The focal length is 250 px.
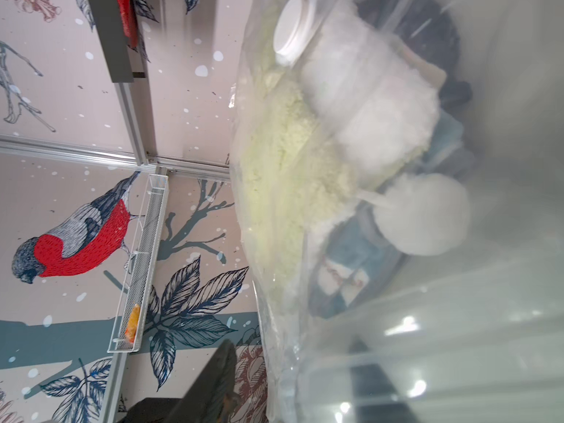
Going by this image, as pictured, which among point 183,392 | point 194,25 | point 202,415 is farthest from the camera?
point 183,392

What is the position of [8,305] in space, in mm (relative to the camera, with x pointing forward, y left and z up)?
(618, 670, -215)

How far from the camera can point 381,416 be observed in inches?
2.42

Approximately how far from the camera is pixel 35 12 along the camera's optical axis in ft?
1.68

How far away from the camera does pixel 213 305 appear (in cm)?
74.8

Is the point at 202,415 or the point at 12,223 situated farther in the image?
the point at 12,223

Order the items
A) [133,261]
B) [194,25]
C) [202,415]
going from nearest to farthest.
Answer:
[202,415], [194,25], [133,261]

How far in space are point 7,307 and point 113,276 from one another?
21.8cm

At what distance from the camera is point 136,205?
80.8 cm

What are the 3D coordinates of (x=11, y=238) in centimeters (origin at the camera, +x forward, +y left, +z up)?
(67.5, 72.6, -6.7)

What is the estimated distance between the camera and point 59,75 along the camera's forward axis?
2.025 feet

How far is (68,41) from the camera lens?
0.56 meters

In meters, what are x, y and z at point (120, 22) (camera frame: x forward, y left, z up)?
(0.376, 0.244, 0.267)

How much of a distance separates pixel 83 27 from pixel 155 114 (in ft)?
0.74

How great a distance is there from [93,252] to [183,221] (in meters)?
0.25

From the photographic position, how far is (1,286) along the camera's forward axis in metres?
0.63

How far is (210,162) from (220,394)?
892mm

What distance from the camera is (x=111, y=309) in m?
0.67

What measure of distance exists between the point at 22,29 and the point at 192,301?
70.6 centimetres

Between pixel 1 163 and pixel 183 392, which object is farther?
pixel 1 163

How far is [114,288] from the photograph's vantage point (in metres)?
0.70

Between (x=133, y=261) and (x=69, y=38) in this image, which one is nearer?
(x=69, y=38)

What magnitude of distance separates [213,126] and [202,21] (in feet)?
0.91
